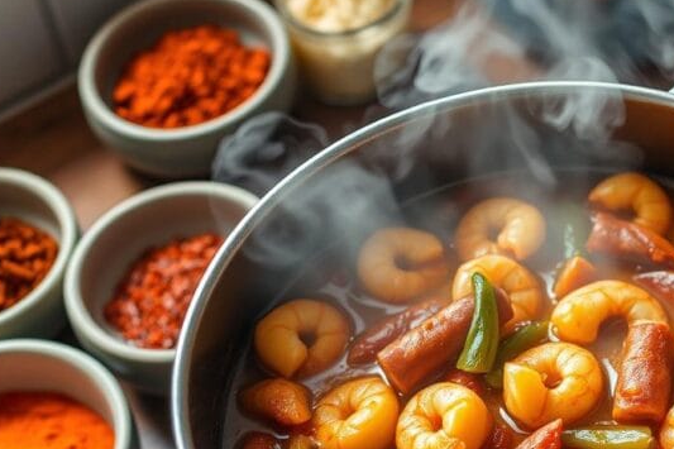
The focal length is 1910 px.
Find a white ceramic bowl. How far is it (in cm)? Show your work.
Pixel: (140, 37)
Endpoints: (92, 128), (276, 14)
Size in the image = √((276 − 92)² + (128 − 14)²) = 216 px
Real size ≈ 10.3 cm
Distance = focal length × real size / size in the image = 1910 × 10.3 / 216 = 91.1 cm
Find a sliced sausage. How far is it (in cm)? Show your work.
Pixel: (433, 343)
Endpoints: (386, 377), (505, 294)
Size in the image = √((505 − 386)² + (377 − 294)²) = 145 px
Real size ≈ 5.7 cm
Distance = focal length × real size / size in the image = 1910 × 5.7 / 145 = 75.1 cm
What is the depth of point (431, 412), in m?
0.72
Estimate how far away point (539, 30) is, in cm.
92.0
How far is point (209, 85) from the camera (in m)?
0.91
